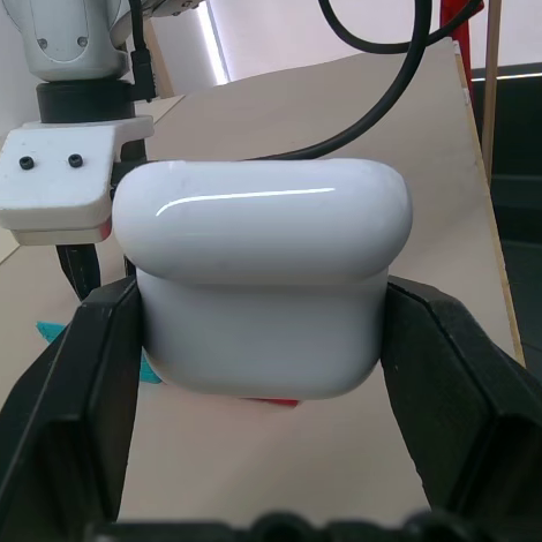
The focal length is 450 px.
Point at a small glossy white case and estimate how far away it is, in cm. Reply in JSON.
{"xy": [263, 258], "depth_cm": 7.4}
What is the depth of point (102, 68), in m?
0.213
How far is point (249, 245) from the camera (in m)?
0.073
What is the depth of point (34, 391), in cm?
6.5
